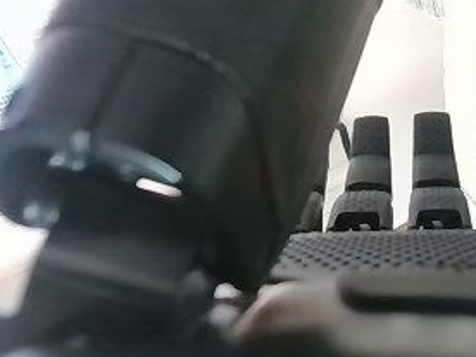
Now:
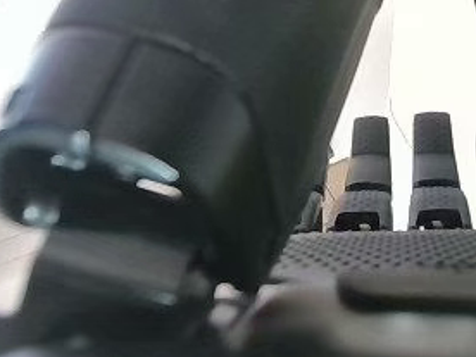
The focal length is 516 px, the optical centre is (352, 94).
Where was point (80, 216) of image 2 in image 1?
on the gripper
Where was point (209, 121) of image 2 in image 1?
on the gripper
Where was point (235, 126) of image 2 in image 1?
on the gripper
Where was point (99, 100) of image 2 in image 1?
on the gripper
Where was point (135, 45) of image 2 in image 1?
on the gripper
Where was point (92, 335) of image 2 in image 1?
on the gripper
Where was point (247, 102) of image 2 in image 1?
on the gripper
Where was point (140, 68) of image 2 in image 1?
on the gripper
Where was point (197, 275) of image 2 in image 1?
on the gripper
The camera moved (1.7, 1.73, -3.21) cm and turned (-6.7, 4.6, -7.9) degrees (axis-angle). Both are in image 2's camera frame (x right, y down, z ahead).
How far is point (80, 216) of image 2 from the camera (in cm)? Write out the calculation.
Match in image 1: it moves with the camera, so can't triangulate
Estimated depth ≈ 5.1 cm
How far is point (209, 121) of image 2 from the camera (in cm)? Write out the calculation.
Match in image 1: it moves with the camera, so can't triangulate
Estimated depth ≈ 4.5 cm
